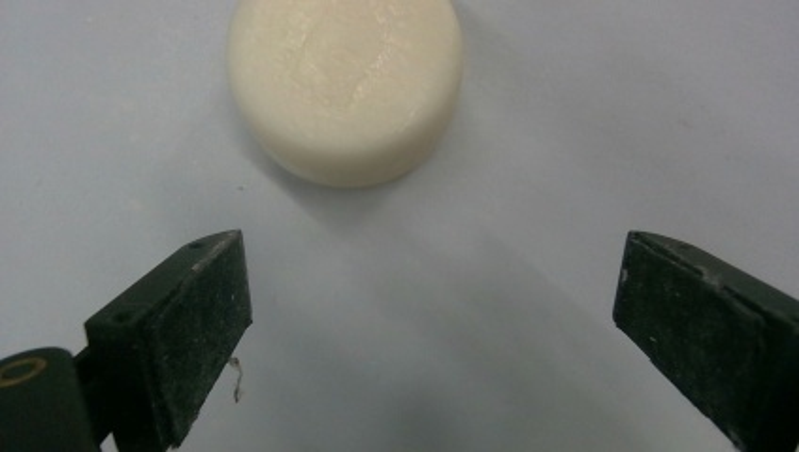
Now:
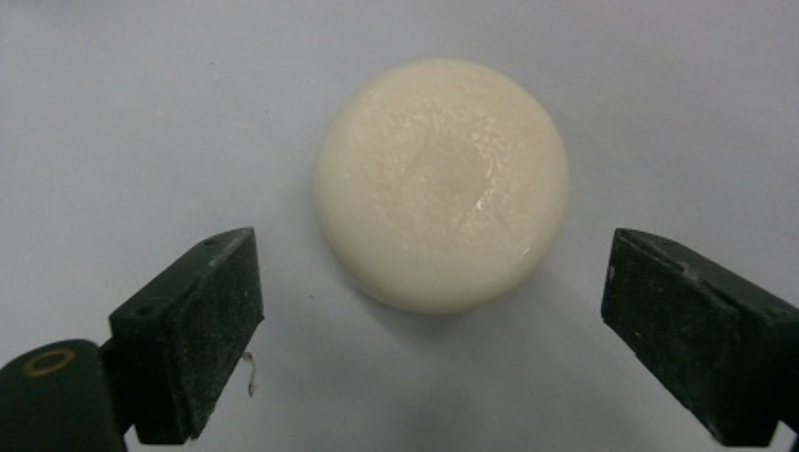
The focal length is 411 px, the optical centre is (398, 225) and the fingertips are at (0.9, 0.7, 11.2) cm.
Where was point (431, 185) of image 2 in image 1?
[331, 48]
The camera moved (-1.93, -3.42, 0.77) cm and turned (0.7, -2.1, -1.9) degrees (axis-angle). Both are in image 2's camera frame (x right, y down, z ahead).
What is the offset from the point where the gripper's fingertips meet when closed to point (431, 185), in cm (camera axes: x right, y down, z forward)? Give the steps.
Match in image 1: (331, 48)
Lens distortion: small
With the camera's turn undone = (331, 48) rotated by (-0.7, 2.1, 1.9) degrees = (352, 53)
Disparity in y = 53 - 185 = -132 px
Pixels from centre = 53 - 225 = -172 px
Depth = (focal length * move down - pixels from centre * move ahead) / disparity = (411 * (-3.42) - (-172) * 0.77) / (-132) = (-1405.62 - (-132.44)) / (-132) = -1273.18 / (-132) = 9.6 cm
Right of the camera = (x - centre x) * depth / focal length = (431 - 398) * 9.6 / 411 = 0.8 cm
Down from the camera = (y - centre y) * depth / focal length = (185 - 225) * 9.6 / 411 = -0.9 cm
From the fingertips = (right, down, depth) - fingertips = (0.8, -0.9, 9.6) - (0.9, 0.7, 11.2) = (-0.1, -1.6, -1.6) cm
Is that point where the fingertips would close? no
